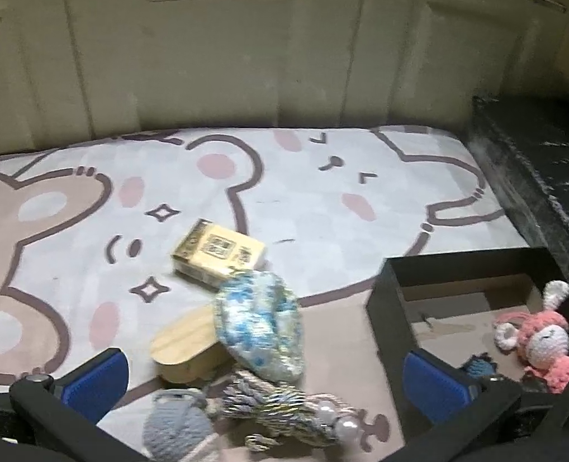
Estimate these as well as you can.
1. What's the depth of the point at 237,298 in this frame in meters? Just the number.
0.303
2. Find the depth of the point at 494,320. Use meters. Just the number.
0.387
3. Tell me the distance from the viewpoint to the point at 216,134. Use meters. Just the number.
0.537
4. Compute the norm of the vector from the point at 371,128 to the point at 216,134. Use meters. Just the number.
0.234
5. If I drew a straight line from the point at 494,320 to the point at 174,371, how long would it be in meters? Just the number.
0.316
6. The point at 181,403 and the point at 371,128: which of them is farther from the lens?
point at 371,128
